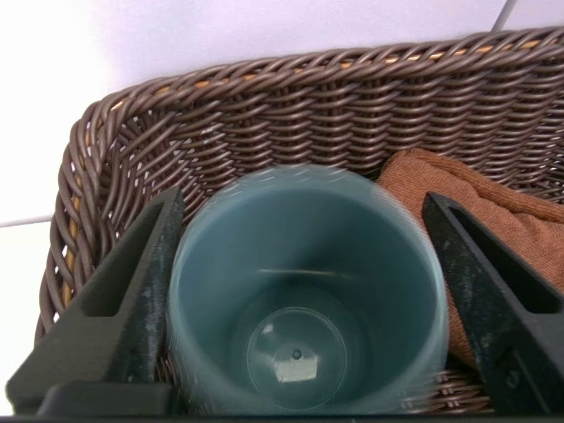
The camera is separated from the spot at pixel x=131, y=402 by 6 centimeters.
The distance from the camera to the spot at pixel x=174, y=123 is 17 centimeters.
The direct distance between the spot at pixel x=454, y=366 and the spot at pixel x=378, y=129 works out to 12 centimeters.
